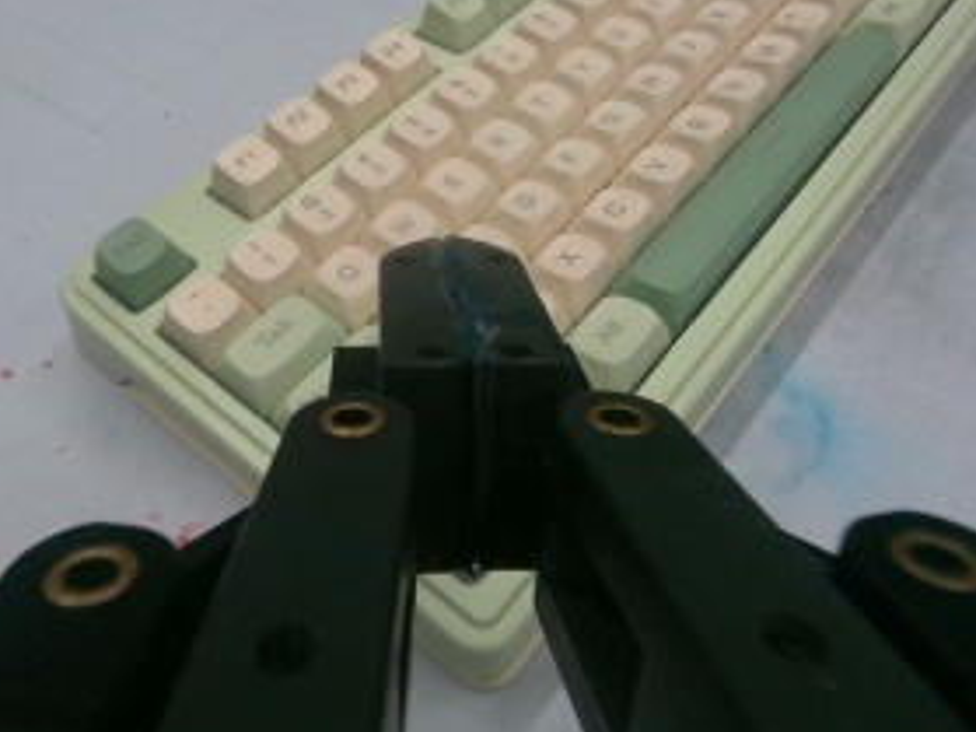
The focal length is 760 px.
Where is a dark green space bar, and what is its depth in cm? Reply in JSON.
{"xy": [673, 278], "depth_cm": 16.6}
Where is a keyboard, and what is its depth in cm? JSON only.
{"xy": [641, 110], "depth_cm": 19.8}
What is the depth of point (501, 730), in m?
0.143
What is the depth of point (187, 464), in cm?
18.9
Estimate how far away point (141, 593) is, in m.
0.061
